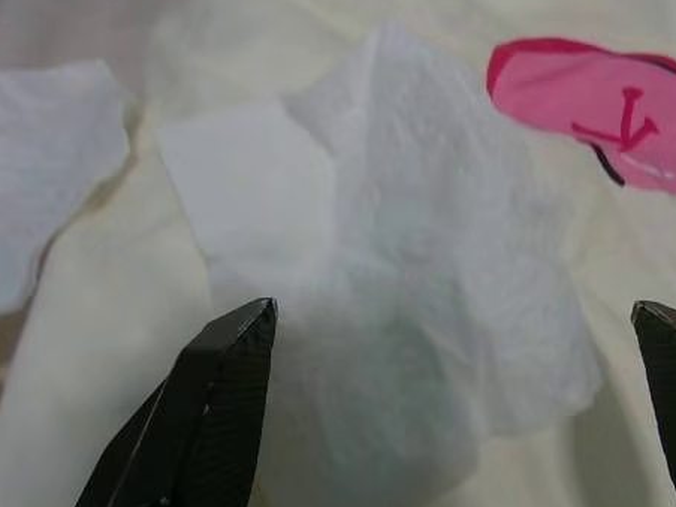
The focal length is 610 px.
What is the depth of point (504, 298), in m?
0.115
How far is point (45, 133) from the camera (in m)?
0.174
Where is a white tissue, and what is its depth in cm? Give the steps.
Location: (373, 199)
Edge pixels: (295, 95), (468, 473)
Span in the image = sqrt((468 - 295)**2 + (473 - 95)**2) = 416 px
Actual span ~ 9.3 cm
Depth = focal length * actual span / span in the image = 610 * 9.3 / 416 = 13.6 cm
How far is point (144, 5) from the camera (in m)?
0.217
